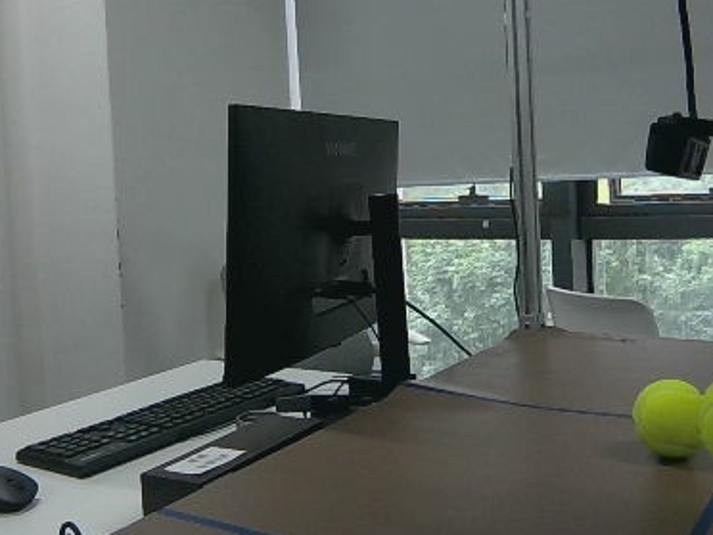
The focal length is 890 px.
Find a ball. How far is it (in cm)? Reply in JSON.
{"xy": [666, 411], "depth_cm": 78.2}
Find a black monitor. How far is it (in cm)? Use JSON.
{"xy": [313, 215], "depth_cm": 115.0}
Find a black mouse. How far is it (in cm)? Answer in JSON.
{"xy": [0, 489], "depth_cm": 102.0}
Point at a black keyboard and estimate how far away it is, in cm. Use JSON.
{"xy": [146, 430], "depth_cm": 124.3}
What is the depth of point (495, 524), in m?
0.671
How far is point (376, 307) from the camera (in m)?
1.214
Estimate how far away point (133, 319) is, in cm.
231.8
